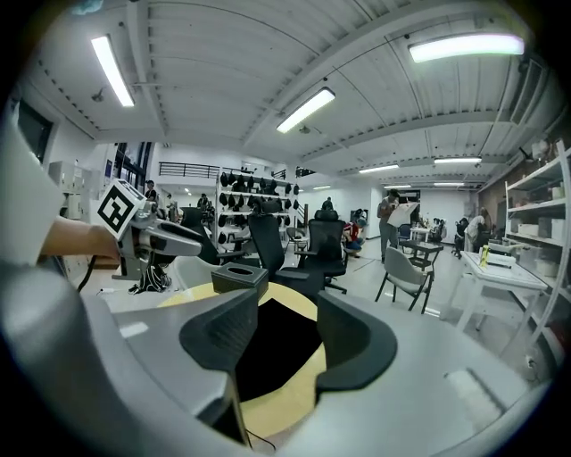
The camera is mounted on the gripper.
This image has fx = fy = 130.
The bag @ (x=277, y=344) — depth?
around 1.0 feet
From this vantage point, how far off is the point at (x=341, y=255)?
around 5.7 feet
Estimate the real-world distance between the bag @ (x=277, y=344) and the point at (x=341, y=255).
around 5.4 feet
